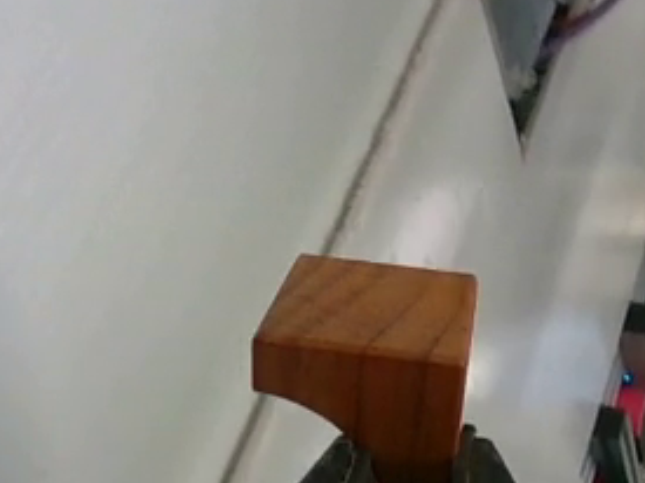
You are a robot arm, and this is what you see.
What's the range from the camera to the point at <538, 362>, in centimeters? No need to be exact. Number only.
59
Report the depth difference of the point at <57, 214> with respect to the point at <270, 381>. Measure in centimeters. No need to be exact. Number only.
9
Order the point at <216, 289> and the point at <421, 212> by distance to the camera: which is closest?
point at <216, 289>
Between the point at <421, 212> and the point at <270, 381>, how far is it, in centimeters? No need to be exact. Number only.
26
